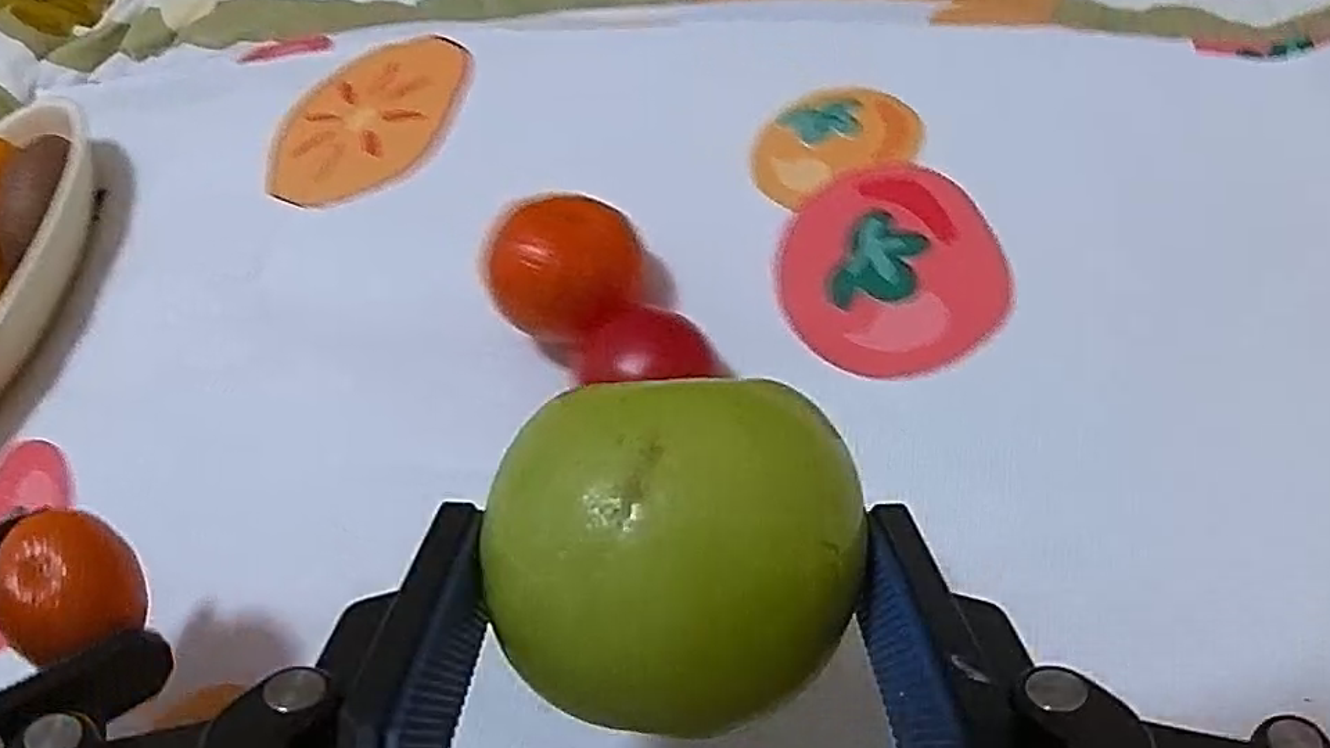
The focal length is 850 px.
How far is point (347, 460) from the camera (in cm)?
21.2
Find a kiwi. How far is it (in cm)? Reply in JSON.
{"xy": [28, 177], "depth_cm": 27.9}
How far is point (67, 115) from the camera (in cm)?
31.6
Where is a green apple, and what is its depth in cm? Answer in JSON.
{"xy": [675, 533], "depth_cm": 9.6}
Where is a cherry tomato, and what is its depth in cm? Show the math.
Pixel: (644, 340)
Edges: (579, 346), (707, 339)
Size in pixels = √((707 − 579)² + (346 − 339)²) = 128 px
Physical size ≈ 2.8 cm
Distance = focal length × physical size ÷ size in pixels = 850 × 2.8 ÷ 128 = 18.6 cm
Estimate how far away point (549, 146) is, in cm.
25.8
